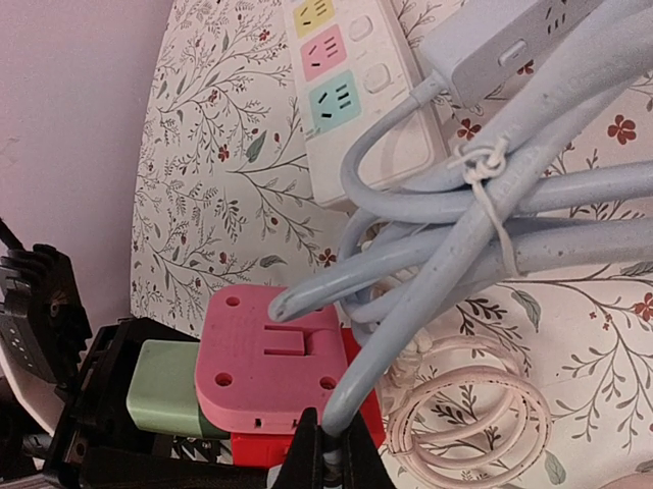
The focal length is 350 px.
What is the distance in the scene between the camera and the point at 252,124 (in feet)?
1.001

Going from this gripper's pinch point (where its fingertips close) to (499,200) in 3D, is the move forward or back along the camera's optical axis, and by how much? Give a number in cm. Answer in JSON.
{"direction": "back", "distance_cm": 2.9}

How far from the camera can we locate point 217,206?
33.6 centimetres

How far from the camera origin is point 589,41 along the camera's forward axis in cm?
4.7

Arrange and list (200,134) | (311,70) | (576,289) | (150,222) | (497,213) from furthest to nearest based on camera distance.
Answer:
1. (150,222)
2. (200,134)
3. (311,70)
4. (576,289)
5. (497,213)

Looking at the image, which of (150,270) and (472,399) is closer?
(472,399)

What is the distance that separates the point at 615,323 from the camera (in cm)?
13.9

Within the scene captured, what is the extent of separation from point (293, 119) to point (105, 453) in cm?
26.2

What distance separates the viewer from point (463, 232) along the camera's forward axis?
0.067 metres

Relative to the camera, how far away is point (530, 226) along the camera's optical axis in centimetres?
7.1

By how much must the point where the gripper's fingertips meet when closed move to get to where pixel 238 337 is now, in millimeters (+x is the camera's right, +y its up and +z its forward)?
(-35, 17, 32)

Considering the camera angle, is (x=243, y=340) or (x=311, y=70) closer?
(x=243, y=340)

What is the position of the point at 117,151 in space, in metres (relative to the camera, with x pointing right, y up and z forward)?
(-0.335, 0.146, 0.474)

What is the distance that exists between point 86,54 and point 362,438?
600mm

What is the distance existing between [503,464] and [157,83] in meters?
0.595

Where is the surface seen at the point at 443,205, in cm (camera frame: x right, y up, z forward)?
(2.6, 0.8, 7.5)

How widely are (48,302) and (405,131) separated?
0.179 meters

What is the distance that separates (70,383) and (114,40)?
0.535 metres

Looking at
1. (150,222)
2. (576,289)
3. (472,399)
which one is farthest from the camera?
(150,222)

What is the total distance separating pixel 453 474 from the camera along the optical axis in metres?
0.191

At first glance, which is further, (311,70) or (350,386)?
(311,70)

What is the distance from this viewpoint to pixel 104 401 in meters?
0.132

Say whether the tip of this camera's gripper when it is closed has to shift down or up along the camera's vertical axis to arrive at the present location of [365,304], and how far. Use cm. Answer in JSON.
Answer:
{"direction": "up", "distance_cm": 3.3}

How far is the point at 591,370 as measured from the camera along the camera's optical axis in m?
0.146

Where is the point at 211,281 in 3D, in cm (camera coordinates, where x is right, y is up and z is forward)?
(-12.0, -4.0, 34.5)

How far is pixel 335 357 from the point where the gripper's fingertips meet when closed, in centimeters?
3.4

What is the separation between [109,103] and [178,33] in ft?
0.510
